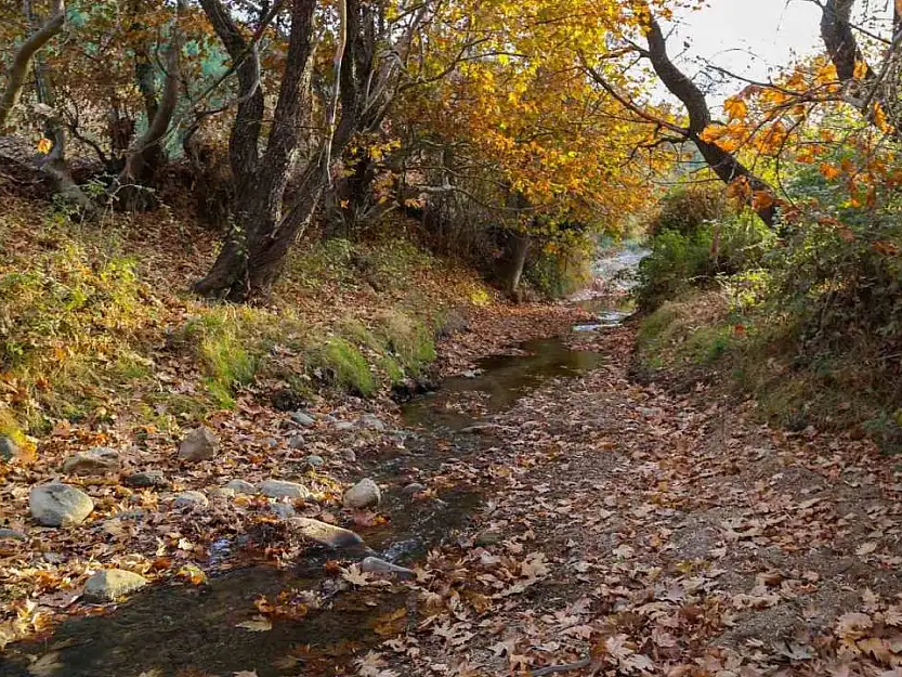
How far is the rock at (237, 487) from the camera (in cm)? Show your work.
Opposite edges: (223, 486), (256, 488)
Real size ≈ 32.4 cm
Size in pixels = sqrt((256 - 223)^2 + (488 - 486)^2) = 33 px
Focal length ≈ 740 px
Depth = focal length * real size / size in pixels = 740 * 32.4 / 33 = 726.5 cm
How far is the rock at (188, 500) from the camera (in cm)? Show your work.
Opposite edges: (172, 501), (208, 501)
Real size ≈ 33.6 cm
Size in pixels = 208 - 172 = 36 px
Depth = focal length * real size / size in pixels = 740 * 33.6 / 36 = 690.7 cm
